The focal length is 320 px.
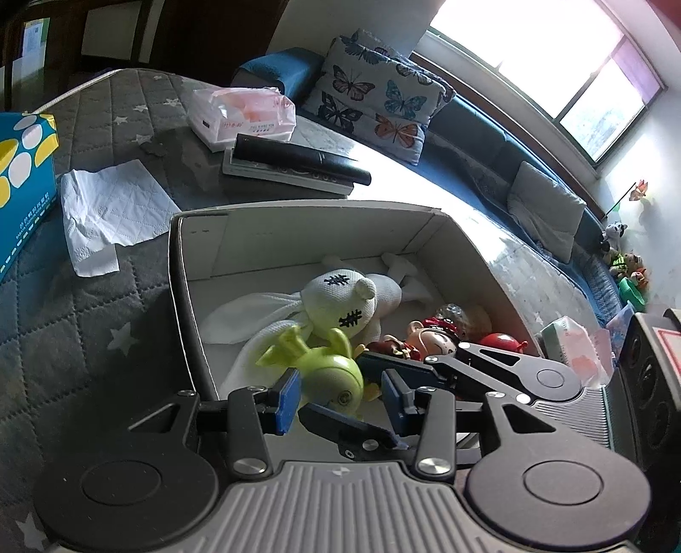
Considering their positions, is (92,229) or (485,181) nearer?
(92,229)

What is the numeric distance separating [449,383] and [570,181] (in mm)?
2626

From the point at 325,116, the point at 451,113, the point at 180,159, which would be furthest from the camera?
the point at 451,113

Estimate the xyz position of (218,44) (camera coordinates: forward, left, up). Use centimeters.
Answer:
(142.0, 80.1, 164.6)

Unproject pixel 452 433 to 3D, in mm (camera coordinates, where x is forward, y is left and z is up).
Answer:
(75, -29, -35)

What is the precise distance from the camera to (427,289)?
0.340m

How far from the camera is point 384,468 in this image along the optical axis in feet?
0.200

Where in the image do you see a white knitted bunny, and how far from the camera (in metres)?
(341, 298), 0.211 metres

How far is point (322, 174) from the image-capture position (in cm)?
33.8

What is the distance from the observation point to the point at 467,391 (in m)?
0.165

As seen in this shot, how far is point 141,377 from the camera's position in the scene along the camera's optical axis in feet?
0.553

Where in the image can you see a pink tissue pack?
(243, 115)

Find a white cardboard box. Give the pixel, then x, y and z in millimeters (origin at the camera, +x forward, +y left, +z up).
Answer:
[298,226], at (228, 33, 54)

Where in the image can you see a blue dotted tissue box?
(21, 170)

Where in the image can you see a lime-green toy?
(336, 374)

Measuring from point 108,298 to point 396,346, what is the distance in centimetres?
21.1

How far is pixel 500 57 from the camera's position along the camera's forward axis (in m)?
1.734

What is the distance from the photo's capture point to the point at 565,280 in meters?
0.623

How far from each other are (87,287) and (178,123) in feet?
0.877

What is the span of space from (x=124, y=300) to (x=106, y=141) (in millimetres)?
232

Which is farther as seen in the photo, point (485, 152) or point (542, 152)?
point (542, 152)

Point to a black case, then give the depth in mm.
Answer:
[298,162], 320 mm

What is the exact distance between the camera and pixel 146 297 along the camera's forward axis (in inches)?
7.79
